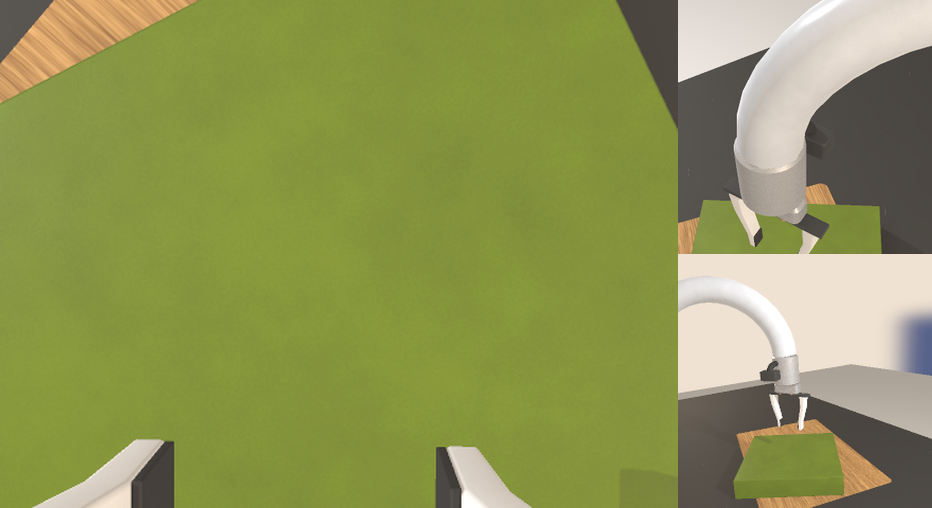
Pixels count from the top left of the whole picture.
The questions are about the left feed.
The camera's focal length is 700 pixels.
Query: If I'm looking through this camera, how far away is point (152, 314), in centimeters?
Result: approximately 21.8 centimeters
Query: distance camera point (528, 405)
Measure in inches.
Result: approximately 8.5 inches
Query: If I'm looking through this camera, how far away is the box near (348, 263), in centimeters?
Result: approximately 21.4 centimeters
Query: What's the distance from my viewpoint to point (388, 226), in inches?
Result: approximately 8.4 inches
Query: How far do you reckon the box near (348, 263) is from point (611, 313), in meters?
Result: approximately 0.081 meters
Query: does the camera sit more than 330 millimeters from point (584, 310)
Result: nope
